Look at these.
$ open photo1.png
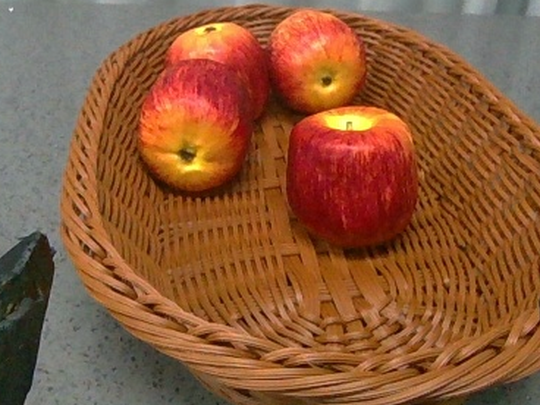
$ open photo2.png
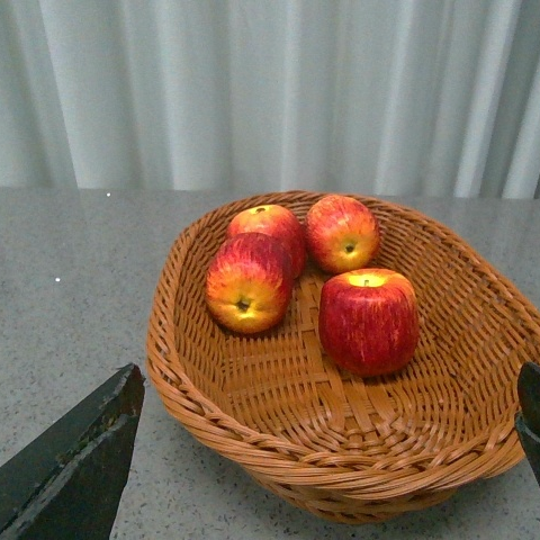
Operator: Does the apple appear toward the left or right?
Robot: right
